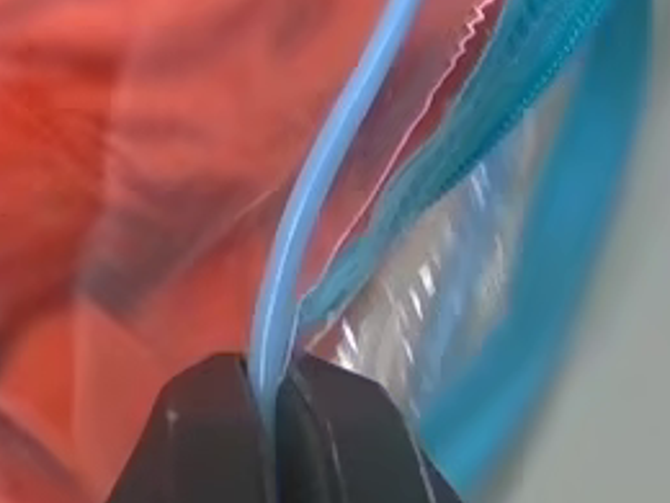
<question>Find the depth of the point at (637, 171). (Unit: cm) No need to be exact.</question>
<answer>Approximately 18 centimetres.</answer>
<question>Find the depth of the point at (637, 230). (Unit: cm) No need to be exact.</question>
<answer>Approximately 18 centimetres.</answer>
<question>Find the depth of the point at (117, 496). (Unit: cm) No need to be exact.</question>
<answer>Approximately 7 centimetres.</answer>
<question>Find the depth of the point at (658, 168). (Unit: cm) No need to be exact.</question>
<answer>Approximately 18 centimetres.</answer>
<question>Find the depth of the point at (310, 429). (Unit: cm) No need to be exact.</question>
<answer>Approximately 7 centimetres.</answer>
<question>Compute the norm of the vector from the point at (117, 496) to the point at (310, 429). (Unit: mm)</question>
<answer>Approximately 15 millimetres.</answer>
